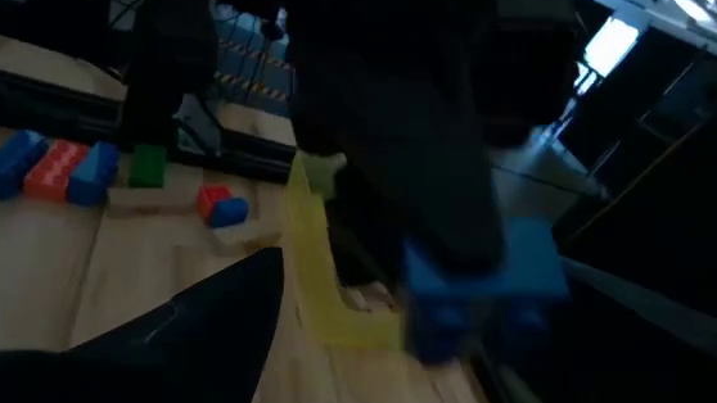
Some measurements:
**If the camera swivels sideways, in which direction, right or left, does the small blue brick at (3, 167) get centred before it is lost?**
left

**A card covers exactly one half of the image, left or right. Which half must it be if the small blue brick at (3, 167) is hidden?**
left

